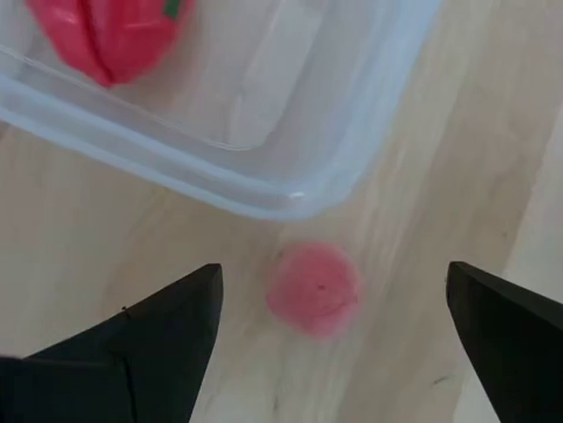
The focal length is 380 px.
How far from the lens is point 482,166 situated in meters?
0.153

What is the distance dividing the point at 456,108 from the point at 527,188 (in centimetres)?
4.7

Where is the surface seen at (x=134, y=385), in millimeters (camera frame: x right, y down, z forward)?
(-24, 28, 61)

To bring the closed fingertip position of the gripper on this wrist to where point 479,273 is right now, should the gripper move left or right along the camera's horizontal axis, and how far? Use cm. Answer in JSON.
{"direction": "right", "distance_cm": 3.5}

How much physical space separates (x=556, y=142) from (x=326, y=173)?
10.7 cm

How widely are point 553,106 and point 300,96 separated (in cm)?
11.4

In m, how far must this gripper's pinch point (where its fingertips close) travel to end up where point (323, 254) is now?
0.024

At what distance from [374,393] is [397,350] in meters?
0.018

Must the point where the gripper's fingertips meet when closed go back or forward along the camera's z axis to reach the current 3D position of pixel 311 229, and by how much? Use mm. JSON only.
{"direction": "forward", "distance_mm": 31}

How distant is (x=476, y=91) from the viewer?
0.153 meters

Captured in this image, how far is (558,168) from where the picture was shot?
0.160 meters

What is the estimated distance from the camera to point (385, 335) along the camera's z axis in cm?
14.4

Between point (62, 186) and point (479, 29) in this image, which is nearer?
point (62, 186)

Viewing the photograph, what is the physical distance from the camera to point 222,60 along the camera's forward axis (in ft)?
0.440

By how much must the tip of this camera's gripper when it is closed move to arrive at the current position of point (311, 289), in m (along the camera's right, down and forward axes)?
(-0.006, 0.005, 0.010)

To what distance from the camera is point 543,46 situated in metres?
0.160

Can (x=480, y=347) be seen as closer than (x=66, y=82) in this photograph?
Yes

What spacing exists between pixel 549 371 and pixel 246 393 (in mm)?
98

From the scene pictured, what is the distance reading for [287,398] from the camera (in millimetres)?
137

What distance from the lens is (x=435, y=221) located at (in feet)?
0.487

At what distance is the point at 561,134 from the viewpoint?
0.526 ft

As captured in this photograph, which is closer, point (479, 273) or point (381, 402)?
point (479, 273)

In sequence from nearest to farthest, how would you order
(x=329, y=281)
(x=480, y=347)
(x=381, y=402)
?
(x=480, y=347)
(x=329, y=281)
(x=381, y=402)

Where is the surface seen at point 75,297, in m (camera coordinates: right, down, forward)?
(-0.066, 0.028, 0.124)

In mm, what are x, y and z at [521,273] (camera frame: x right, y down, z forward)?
(102, 26, 155)

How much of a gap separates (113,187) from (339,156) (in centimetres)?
8.0

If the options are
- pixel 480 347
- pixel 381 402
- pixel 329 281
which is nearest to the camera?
pixel 480 347
